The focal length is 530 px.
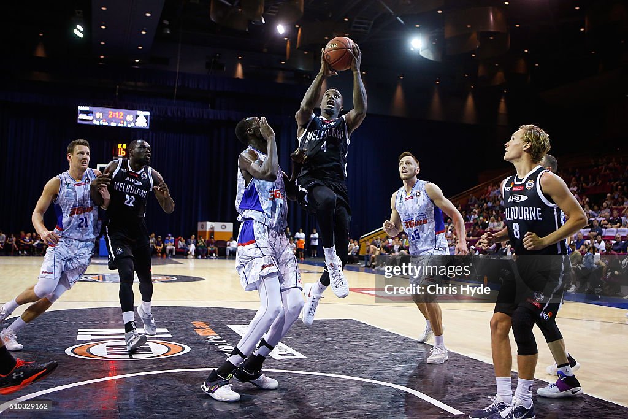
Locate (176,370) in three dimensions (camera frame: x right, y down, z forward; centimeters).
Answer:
(-108, 127, 414)

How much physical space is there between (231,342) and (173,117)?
19043 millimetres

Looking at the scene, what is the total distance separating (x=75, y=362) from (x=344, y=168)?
106 inches

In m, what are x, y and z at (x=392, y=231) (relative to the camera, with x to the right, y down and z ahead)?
(0.76, 0.22, 5.12)

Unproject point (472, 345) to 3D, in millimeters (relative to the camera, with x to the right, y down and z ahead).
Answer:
(1676, 1439, 5555)

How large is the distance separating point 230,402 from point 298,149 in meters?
1.90

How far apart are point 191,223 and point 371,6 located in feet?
43.0

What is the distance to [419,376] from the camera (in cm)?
421

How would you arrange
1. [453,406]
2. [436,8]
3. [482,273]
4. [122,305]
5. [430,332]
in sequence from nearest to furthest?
[453,406] → [122,305] → [430,332] → [482,273] → [436,8]

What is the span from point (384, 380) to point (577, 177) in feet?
62.9

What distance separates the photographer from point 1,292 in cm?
843

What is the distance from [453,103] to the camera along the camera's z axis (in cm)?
2616

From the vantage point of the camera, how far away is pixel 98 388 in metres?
3.55

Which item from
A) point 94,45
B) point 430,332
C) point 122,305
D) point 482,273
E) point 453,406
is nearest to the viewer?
point 453,406

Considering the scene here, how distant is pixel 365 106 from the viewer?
14.0 feet

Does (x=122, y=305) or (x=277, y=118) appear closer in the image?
(x=122, y=305)

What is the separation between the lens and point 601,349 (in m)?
5.44

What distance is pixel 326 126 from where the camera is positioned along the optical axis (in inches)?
168

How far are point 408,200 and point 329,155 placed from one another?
1.36m

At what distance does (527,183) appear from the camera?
3.38 meters

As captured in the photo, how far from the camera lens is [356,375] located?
4164mm
